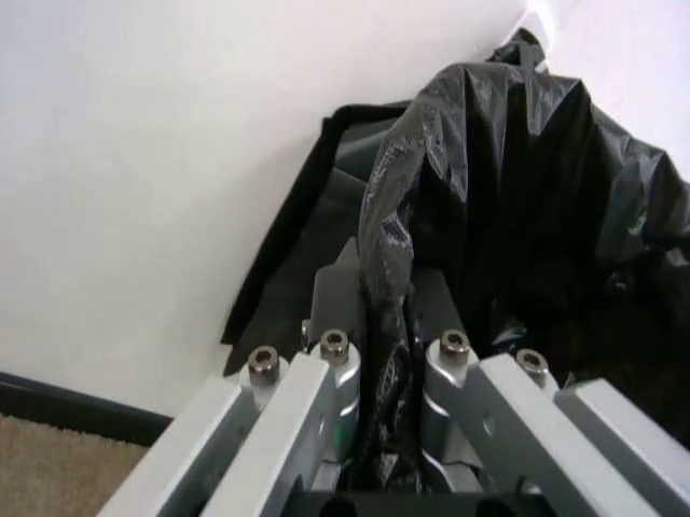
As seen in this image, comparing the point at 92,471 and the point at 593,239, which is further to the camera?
the point at 92,471

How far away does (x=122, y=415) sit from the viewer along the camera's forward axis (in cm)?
47.5

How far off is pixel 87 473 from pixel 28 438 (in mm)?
73

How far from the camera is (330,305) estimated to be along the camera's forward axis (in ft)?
0.346

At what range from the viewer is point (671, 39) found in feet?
1.364

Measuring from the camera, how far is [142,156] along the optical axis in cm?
33.4

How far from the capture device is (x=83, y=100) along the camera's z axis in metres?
0.301

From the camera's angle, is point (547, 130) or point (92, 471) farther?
point (92, 471)

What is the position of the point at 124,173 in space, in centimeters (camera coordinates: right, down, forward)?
(-21.2, -6.4, 33.7)

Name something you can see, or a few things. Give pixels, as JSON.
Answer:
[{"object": "film", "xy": [388, 378]}]

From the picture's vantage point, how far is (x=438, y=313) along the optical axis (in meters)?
0.100

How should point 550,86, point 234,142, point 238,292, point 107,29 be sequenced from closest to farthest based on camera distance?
point 550,86, point 107,29, point 234,142, point 238,292

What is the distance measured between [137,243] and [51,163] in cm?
9.1

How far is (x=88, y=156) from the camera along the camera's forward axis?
0.322 meters

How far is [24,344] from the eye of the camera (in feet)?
1.299

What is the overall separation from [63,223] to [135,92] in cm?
13.2

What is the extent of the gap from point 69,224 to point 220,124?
0.562 ft

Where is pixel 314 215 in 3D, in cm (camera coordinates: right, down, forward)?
(-2.8, -3.4, 34.7)
